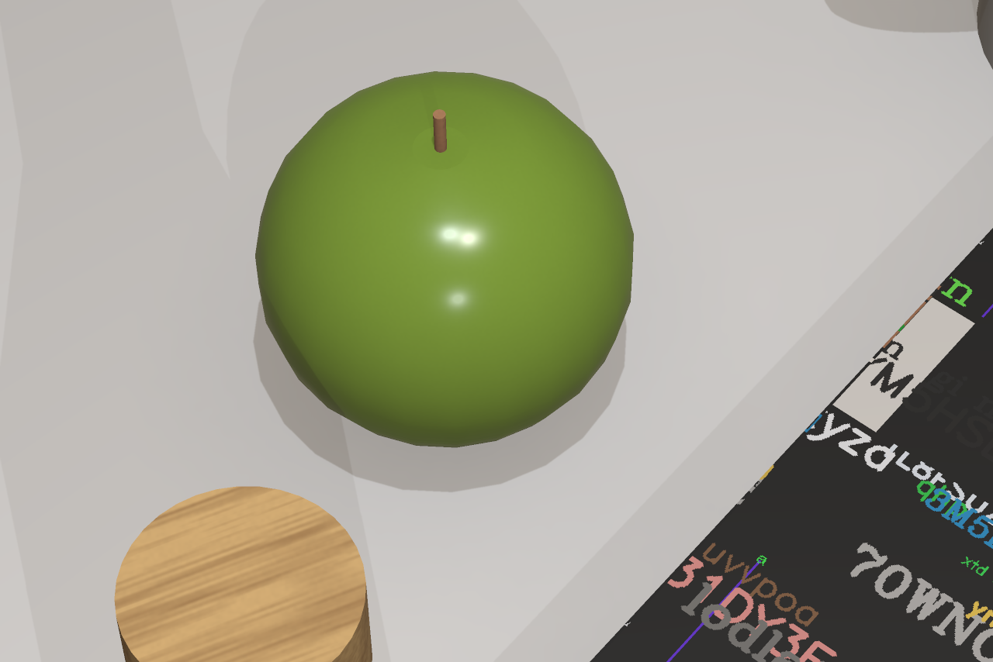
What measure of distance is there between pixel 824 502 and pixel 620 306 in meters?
0.057

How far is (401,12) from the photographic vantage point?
0.741 meters

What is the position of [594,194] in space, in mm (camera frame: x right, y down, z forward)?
(20, -27, 631)

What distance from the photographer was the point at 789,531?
0.624 meters

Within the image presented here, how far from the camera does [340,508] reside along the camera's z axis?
658 millimetres

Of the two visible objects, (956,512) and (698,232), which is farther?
(698,232)

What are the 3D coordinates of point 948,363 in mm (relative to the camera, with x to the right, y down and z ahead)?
(93, 7, 648)

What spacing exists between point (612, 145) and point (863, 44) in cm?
6.6

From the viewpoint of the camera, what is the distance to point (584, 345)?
2.070ft

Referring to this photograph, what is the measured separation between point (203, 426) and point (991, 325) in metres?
0.167

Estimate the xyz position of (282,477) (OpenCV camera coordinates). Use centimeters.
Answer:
(-4.5, 3.1, 66.3)

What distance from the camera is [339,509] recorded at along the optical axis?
2.158ft

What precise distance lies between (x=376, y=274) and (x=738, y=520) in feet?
0.286

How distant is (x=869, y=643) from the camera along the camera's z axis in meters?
0.608

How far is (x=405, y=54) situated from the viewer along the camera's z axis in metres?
0.733

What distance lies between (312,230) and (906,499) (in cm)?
13.0

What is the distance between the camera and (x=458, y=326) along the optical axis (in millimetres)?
615

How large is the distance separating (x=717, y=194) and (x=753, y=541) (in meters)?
0.111

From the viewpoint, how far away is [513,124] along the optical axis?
24.75 inches

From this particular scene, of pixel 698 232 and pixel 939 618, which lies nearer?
pixel 939 618
